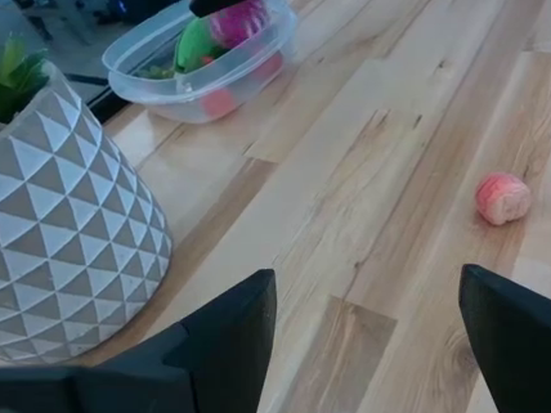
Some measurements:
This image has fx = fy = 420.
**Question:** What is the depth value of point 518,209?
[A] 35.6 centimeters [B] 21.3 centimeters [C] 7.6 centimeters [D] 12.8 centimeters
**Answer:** B

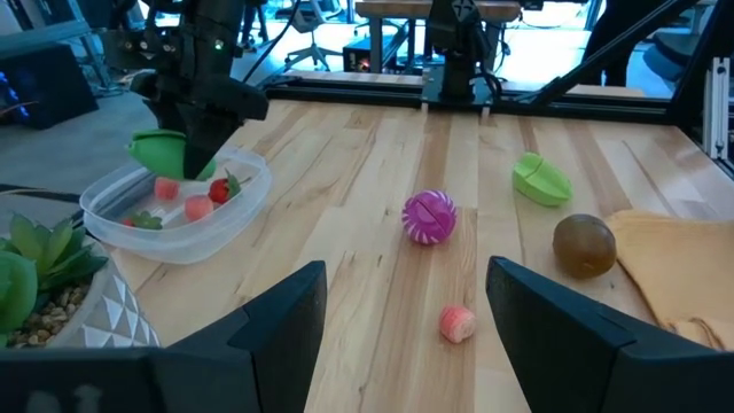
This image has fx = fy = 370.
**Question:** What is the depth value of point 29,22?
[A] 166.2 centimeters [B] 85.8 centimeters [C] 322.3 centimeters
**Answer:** C

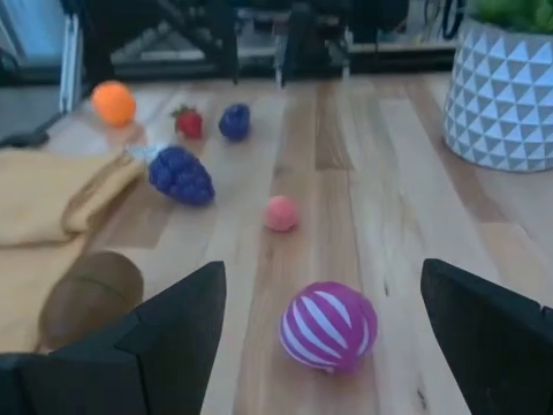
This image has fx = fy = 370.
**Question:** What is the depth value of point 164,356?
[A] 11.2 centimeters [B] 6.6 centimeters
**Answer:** B

